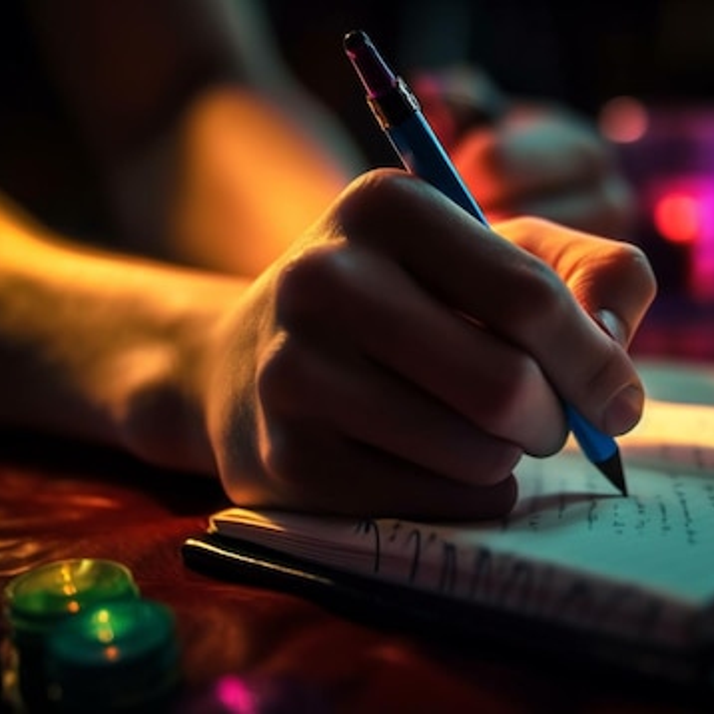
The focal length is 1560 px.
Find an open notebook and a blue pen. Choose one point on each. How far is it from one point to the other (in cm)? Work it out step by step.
Open notebook: at (705, 523), depth ≈ 37.5 cm
Blue pen: at (453, 186), depth ≈ 40.1 cm
Difference across the image ≈ 10.4 cm
Depth difference = 40.1 - 37.5 = 2.6 cm
Straight-line distance = √(difference across the image² + depth difference²) = √(10.4² + 2.6²) = 10.7 cm
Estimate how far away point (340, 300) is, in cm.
36.8
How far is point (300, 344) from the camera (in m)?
0.37
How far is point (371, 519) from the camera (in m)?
0.38
